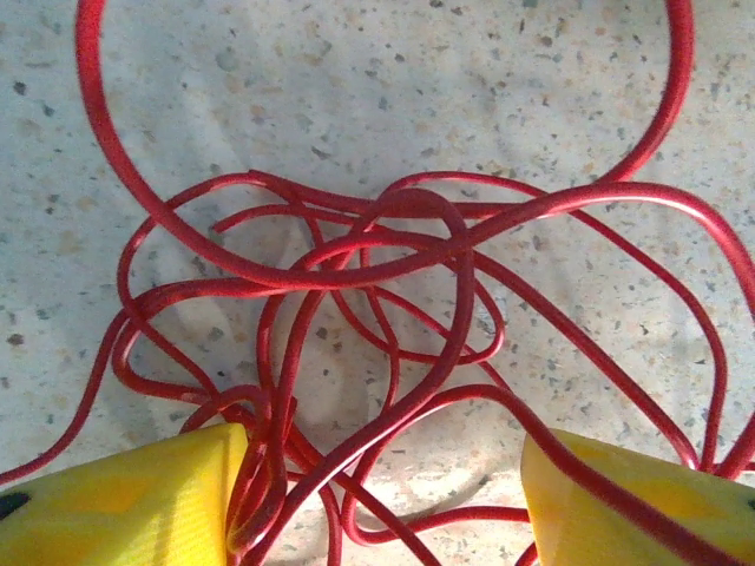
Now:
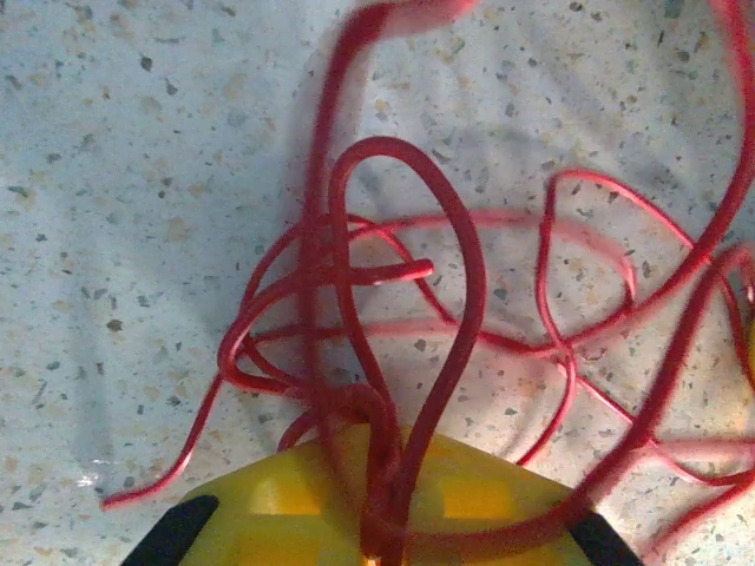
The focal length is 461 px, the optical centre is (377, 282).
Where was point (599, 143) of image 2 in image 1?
[475, 127]
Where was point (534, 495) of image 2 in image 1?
on the gripper
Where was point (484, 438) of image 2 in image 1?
hidden
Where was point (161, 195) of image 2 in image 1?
[48, 211]
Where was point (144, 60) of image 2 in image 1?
[17, 85]
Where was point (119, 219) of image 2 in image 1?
[10, 238]
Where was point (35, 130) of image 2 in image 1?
out of view
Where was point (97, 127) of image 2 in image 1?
out of view
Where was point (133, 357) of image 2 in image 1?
[38, 369]
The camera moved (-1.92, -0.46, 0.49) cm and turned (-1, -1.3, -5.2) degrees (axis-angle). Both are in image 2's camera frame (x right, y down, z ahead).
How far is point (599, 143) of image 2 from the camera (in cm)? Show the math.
Match in image 1: (475, 127)
Lens distortion: small
Without the rotation = (475, 127) rotated by (1, 1.3, 5.2) degrees = (501, 127)
Parallax in x = 501 - 599 = -98 px
Pixels from centre = 501 - 377 = 124 px
Depth = (focal length × move right - pixels from centre × move ahead) / parallax = (461 × (-1.92) - 124 × 0.49) / (-98) = (-885.12 - 60.76) / (-98) = -945.88 / (-98) = 9.7 cm
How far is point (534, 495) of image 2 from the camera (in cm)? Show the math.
Match in image 1: it moves with the camera, so can't triangulate
Depth by eye ≈ 6.3 cm
